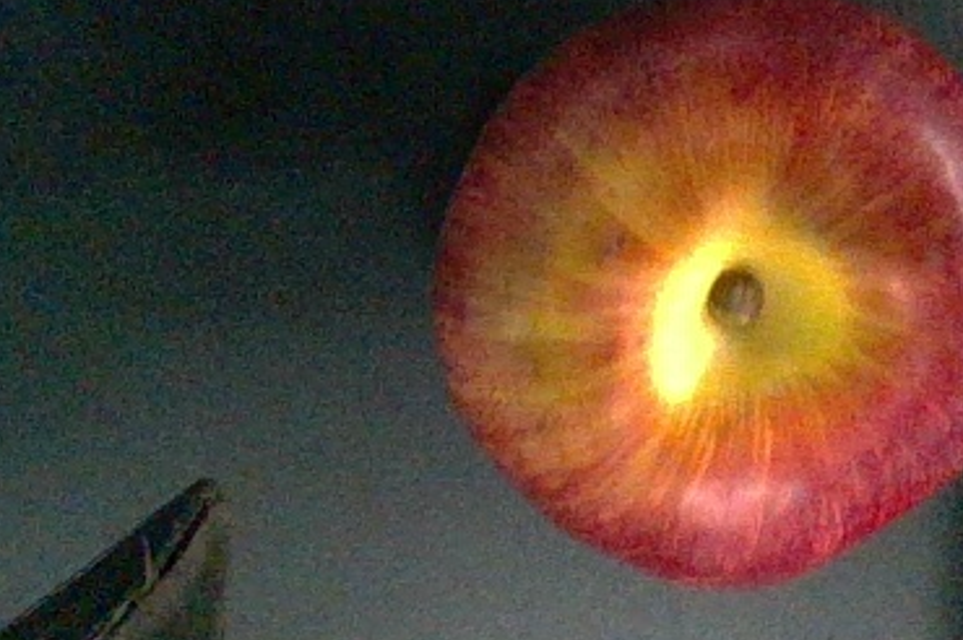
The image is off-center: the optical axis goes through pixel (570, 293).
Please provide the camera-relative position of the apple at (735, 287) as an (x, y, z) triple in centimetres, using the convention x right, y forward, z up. (1.9, 12.0, 0.1)
